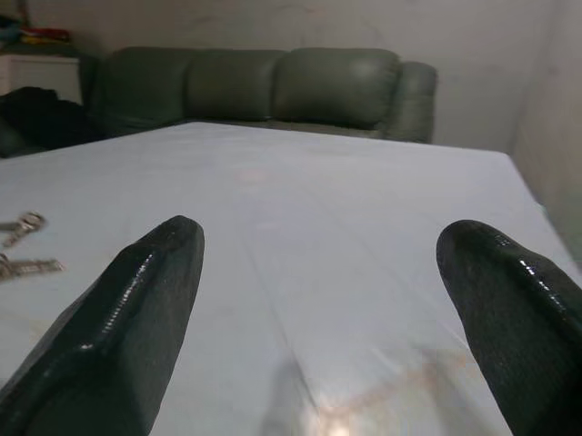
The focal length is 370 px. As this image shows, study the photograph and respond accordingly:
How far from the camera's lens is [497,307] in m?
0.075

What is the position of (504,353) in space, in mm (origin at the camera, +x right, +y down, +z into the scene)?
(43, 28, 74)

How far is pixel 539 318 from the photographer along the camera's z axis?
2.53 inches

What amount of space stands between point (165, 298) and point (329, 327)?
0.170 metres

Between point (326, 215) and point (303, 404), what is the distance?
0.825 feet

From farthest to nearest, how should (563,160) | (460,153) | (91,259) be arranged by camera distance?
(563,160)
(460,153)
(91,259)

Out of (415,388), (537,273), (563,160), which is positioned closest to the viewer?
(537,273)

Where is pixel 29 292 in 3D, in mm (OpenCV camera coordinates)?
(-178, 54, 252)

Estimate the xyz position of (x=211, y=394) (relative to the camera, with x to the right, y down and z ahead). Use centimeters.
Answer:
(-3.9, 8.8, 17.8)

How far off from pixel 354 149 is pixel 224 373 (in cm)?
66.9

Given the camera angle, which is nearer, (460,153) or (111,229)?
(111,229)

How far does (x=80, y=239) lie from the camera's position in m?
0.329

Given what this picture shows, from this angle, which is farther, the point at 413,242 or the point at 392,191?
the point at 392,191

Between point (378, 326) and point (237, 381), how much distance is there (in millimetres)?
93

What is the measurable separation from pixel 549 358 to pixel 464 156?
2.621 ft

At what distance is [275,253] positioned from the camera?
32.1cm

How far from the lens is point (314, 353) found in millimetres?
206

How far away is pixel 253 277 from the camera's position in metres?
0.282

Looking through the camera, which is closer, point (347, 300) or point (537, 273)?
point (537, 273)

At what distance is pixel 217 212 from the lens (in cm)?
40.6

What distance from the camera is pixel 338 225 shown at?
385 mm

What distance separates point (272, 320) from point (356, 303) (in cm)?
6.0

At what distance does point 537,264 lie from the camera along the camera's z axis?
7.2 centimetres
